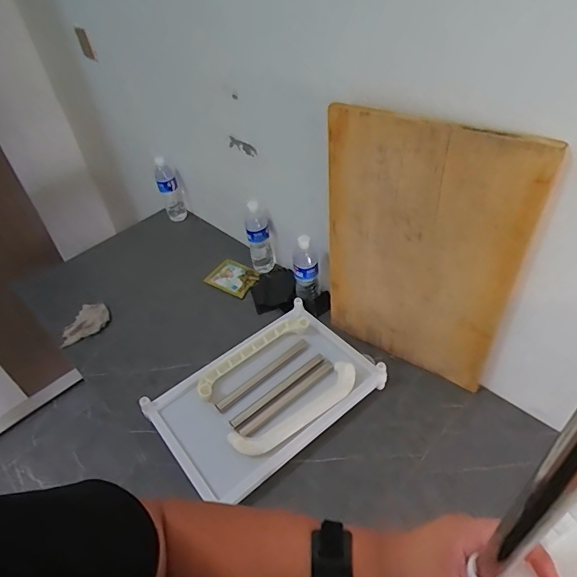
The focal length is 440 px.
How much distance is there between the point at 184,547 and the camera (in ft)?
1.30

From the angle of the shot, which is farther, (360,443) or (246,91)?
(246,91)

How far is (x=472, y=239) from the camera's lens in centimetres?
72.5

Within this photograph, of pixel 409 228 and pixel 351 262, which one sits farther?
pixel 351 262

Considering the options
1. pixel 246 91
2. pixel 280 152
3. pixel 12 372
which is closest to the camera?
pixel 246 91

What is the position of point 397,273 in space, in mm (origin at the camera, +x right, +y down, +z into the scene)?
(212, -29, 854)

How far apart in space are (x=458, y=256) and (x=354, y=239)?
20.5cm

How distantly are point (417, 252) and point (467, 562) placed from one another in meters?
0.55

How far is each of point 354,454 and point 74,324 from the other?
0.74 m

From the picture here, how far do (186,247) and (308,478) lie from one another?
886 millimetres

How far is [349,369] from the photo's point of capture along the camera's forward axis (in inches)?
36.09

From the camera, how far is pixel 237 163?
1531 mm

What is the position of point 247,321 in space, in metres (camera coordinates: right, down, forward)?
(-0.111, 0.089, 1.185)

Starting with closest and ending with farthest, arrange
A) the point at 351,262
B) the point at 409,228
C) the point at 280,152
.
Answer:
the point at 409,228, the point at 351,262, the point at 280,152

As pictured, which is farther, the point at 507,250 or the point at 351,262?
the point at 351,262

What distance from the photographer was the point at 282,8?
103.6cm

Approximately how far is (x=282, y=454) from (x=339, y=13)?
1.09m

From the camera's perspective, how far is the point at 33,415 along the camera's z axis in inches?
65.12

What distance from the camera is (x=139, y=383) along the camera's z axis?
1.01m

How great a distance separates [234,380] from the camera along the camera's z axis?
939 mm

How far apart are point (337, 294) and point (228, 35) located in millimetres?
610

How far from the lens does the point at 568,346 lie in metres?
0.72

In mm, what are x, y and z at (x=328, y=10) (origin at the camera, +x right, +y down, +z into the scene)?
(104, -717, 1131)
